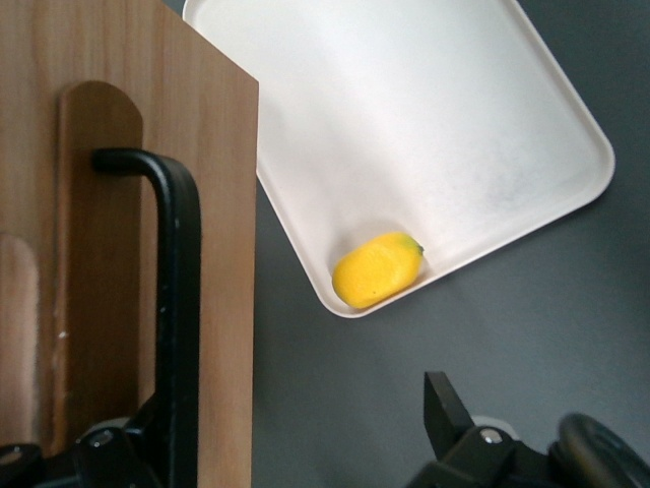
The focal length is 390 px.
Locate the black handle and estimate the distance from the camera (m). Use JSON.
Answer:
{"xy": [175, 304], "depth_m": 0.110}

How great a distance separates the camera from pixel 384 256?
1.048ft

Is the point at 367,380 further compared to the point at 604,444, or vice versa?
the point at 367,380

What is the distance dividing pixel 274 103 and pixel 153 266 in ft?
0.940

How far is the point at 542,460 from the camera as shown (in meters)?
0.093

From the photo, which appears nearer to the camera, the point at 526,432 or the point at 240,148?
the point at 240,148

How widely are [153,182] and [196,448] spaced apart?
0.081m

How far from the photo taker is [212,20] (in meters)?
0.413

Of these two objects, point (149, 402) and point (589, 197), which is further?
point (589, 197)

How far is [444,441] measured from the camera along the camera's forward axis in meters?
0.108

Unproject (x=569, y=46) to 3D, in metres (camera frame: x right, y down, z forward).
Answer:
(0.190, -0.157, 0.308)

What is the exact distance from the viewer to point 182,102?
170mm

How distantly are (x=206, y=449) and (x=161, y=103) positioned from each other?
0.152 m

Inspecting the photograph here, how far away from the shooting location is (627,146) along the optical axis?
11.71 inches

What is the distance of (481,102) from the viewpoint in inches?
12.97

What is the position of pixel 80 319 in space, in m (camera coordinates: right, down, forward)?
(-0.078, 0.024, 0.122)

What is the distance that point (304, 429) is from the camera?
15.60 inches

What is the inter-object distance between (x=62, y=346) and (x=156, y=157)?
64mm
